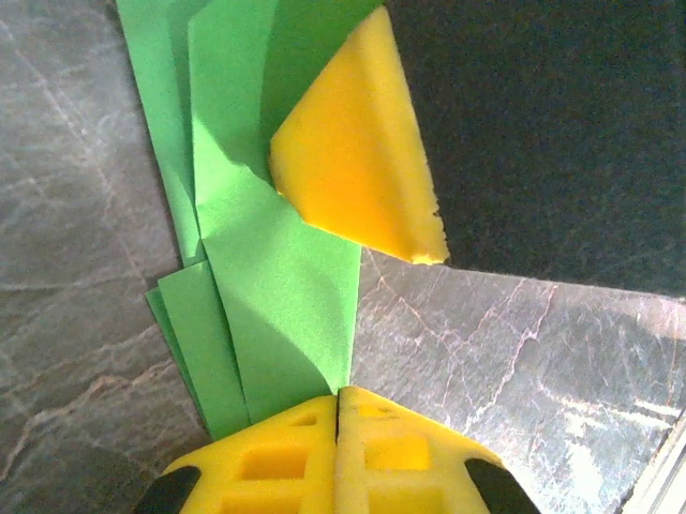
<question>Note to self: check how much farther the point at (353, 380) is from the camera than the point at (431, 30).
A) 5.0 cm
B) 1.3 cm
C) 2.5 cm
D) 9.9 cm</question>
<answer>A</answer>
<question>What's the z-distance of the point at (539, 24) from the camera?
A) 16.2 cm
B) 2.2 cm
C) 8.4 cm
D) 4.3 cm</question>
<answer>D</answer>
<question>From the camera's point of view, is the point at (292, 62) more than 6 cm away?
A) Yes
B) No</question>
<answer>A</answer>
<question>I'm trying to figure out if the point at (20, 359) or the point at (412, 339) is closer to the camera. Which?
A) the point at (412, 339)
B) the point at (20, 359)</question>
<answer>B</answer>
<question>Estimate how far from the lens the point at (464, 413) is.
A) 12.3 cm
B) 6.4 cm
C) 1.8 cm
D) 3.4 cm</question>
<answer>A</answer>
